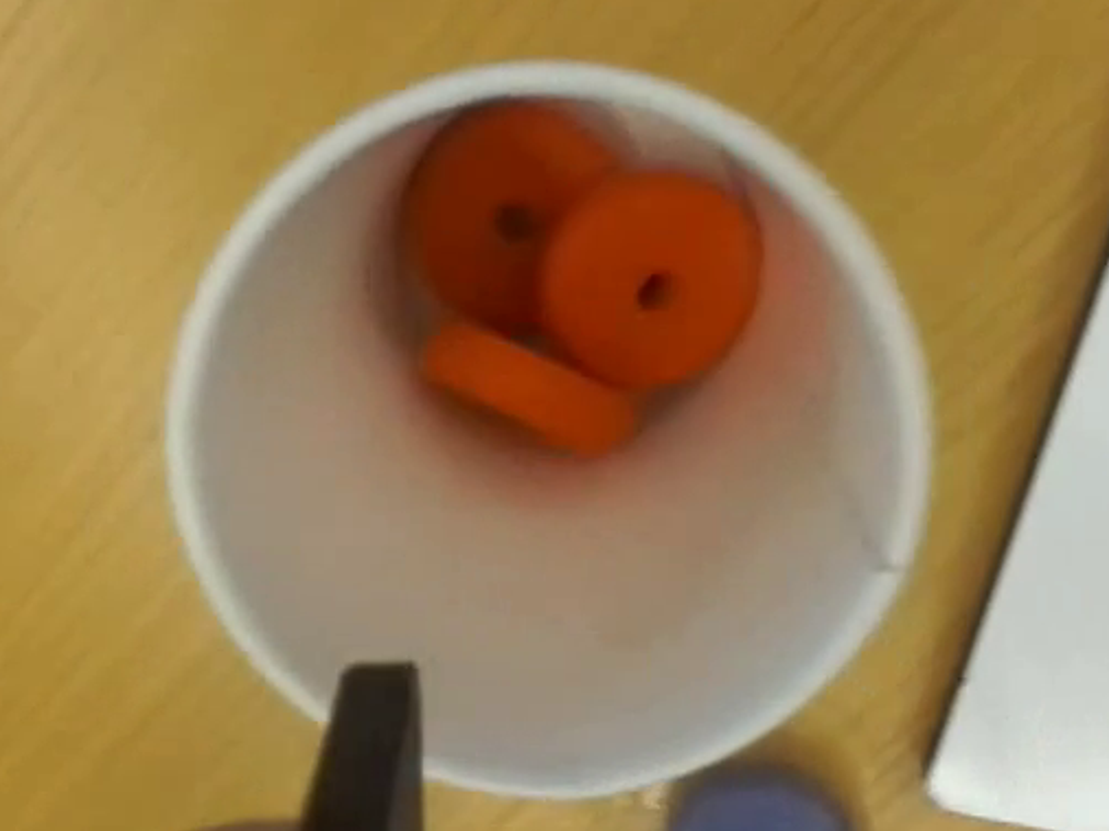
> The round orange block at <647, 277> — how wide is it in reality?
4 centimeters
